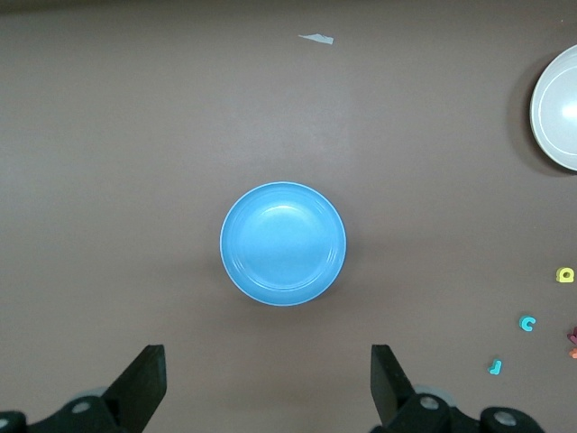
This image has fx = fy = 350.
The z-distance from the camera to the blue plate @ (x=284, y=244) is 22.3 in.
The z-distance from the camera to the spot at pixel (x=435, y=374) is 23.4 in.
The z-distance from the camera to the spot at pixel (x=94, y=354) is 23.2 in.
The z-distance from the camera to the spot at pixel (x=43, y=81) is 21.4 in.
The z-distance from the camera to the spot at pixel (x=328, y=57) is 21.3 in.
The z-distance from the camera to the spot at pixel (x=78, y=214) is 22.2 in.
